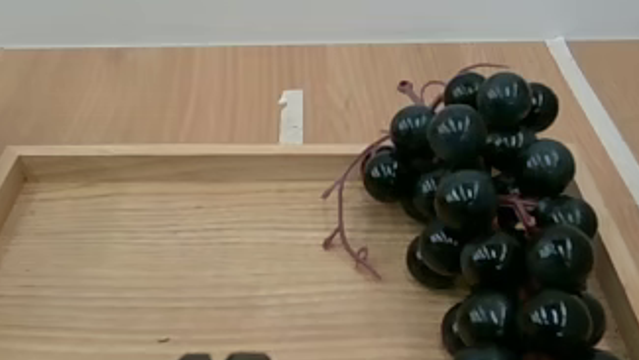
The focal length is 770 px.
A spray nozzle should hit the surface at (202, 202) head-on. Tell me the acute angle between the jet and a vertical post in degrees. 1 deg.
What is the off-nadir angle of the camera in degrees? 54 deg.
